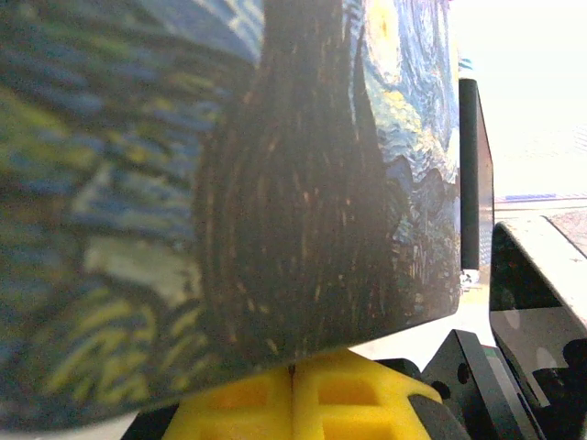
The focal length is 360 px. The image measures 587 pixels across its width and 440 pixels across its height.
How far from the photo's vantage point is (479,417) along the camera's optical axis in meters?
0.109

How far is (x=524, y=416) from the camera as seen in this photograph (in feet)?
0.357

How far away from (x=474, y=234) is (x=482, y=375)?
226 mm

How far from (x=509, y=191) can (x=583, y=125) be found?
0.214m

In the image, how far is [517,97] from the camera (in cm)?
51.4

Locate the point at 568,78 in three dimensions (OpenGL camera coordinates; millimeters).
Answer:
(370, 189, -471)

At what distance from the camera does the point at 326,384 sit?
0.068 metres

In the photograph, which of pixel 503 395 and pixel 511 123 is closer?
pixel 503 395

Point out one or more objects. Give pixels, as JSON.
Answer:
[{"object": "tin", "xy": [183, 165]}]

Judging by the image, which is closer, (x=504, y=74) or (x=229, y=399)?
(x=229, y=399)

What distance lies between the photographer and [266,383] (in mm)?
66

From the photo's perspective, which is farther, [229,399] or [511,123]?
[511,123]

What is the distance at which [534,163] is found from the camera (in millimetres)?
641

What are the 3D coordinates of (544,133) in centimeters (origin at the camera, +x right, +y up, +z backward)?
(40.9, 14.0, -56.9)

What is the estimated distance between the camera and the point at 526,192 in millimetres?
730

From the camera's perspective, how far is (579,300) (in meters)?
0.065

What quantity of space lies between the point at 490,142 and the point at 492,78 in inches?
5.90

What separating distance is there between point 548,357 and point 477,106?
1.061 feet
